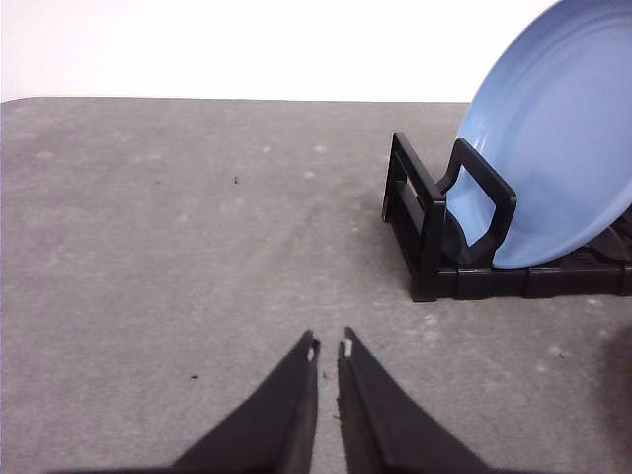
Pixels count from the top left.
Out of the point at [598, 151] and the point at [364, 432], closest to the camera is the point at [364, 432].
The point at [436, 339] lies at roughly 11.3 inches from the camera.
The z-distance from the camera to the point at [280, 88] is 27.4 inches.
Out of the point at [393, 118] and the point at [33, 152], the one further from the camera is the point at [393, 118].
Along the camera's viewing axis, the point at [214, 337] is 11.0 inches out.
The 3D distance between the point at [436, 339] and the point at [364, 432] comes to 8.6 inches.
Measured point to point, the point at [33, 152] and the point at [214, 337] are 14.7 inches apart.
